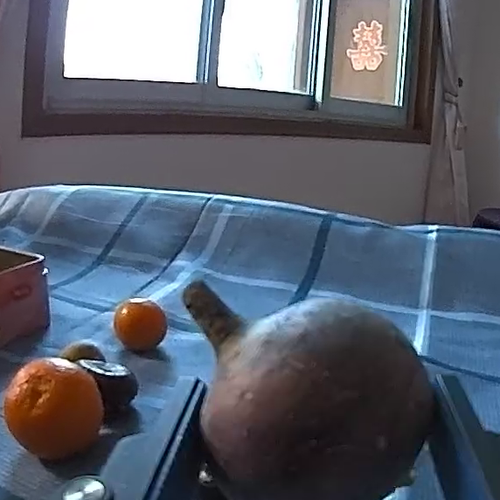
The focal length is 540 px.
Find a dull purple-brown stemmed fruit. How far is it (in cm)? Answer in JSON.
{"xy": [318, 409], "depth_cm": 8.9}
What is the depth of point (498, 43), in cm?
249.7
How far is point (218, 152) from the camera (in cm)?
167.0
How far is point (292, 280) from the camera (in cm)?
47.3
